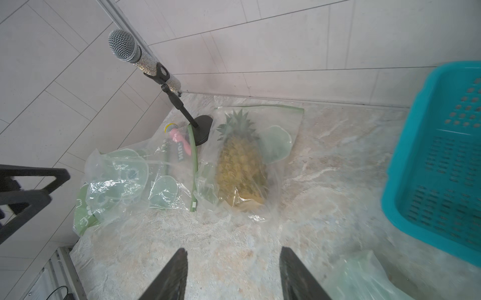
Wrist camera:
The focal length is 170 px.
How much more must the gripper move forward for its fingers to be level with the teal basket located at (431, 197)? A rough figure will do.
Answer: 16 cm
The teal basket, left or right of the fingertips, and how much? A rough figure will do.
Answer: right: 32 cm
Left of the end effector or right of it, where's the pineapple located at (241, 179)?
Answer: right
By how much should the gripper move forward to bring its tips level with the pineapple? A rough figure will do.
Answer: 20 cm
